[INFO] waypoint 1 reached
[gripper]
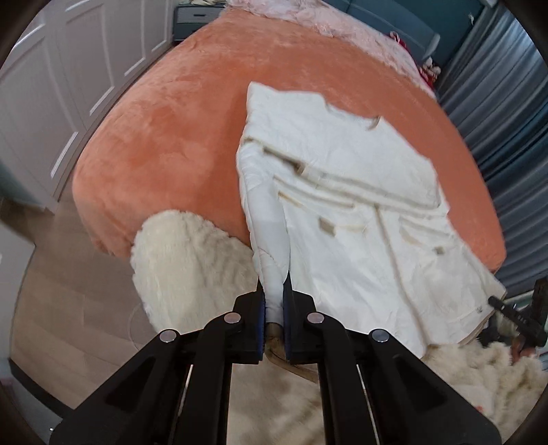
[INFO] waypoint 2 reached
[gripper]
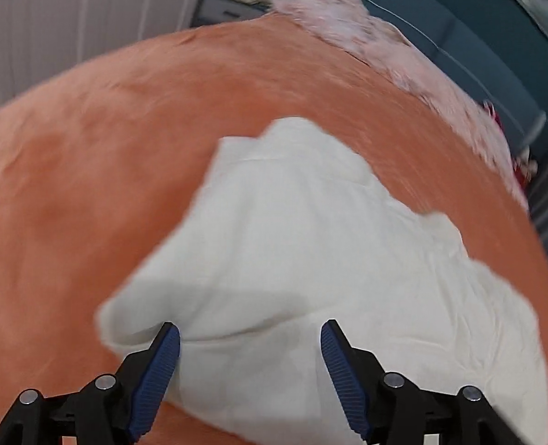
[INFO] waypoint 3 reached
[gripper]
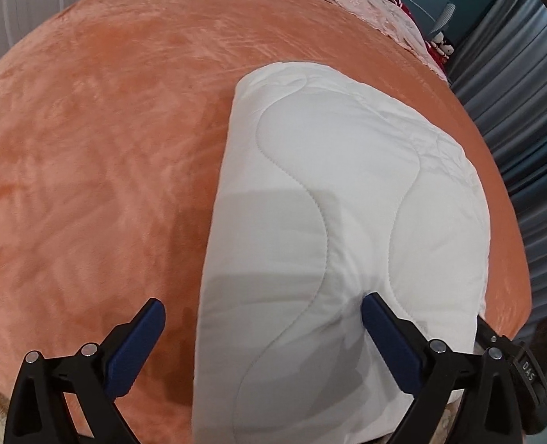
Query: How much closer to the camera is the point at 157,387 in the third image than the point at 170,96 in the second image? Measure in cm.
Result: 20.5
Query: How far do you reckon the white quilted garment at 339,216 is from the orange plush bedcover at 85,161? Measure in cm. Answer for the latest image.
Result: 20.0
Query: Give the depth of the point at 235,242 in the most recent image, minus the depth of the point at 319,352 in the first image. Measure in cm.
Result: 6.1
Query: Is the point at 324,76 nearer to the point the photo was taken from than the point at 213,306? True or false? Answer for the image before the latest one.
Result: false
